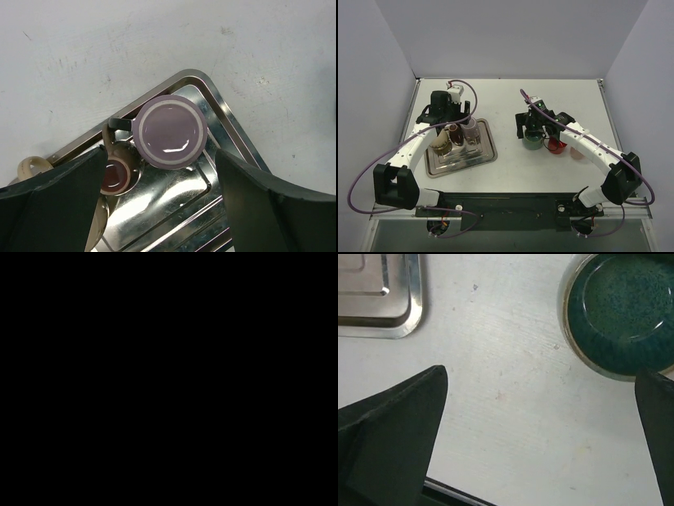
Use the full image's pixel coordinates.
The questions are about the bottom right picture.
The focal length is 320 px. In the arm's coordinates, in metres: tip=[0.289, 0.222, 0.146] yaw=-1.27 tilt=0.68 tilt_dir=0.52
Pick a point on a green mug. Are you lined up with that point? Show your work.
Green mug: at (634, 309)
Going straight down, the gripper lands at: (571, 320)
Offset right in the picture ≈ 0.053 m
Offset up in the picture ≈ 0.013 m
Picture right, in the arm's axes = (cos(yaw), sin(yaw)) = (cos(-1.27), sin(-1.27)) = (0.296, -0.955)
Picture up, in the arm's axes = (-sin(yaw), cos(yaw)) = (0.955, 0.296)
Move = offset right × picture right + offset up × picture up = 0.053 × (0.296, -0.955) + 0.013 × (0.955, 0.296) = (0.028, -0.047) m
Target = tip + move = (0.289, 0.222) + (0.028, -0.047) = (0.317, 0.175) m
Length of the move = √(0.028² + (-0.047)²) = 0.055 m
Lined up (within 0.02 m)? 0.055 ≥ 0.02, so no
